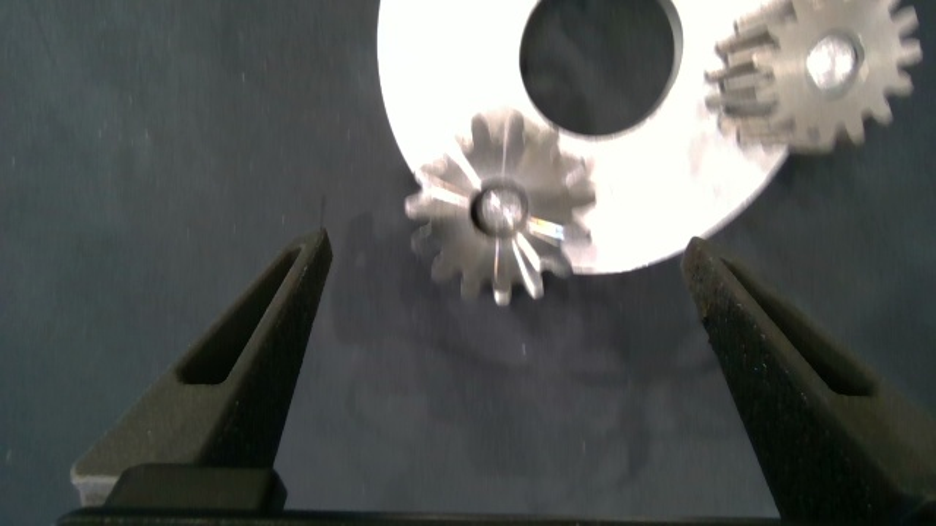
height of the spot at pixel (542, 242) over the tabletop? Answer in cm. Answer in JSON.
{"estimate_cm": 3.6}
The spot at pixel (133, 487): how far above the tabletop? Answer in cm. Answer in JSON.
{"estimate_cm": 11.5}
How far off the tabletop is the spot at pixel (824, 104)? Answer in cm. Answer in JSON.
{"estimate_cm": 3.6}
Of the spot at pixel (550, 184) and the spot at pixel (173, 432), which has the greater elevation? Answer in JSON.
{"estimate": "spot at pixel (173, 432)"}
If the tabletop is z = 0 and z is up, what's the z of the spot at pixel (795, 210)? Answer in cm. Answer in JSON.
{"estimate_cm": 0.0}
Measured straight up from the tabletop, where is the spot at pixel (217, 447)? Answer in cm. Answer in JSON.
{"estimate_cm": 10.6}
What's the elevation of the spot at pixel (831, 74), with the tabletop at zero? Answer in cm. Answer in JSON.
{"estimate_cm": 3.5}
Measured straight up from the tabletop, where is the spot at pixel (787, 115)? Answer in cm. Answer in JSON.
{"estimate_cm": 3.6}
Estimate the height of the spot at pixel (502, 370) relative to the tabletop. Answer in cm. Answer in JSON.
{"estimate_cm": 0.0}
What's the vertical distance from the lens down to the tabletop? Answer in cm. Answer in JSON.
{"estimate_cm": 16.5}
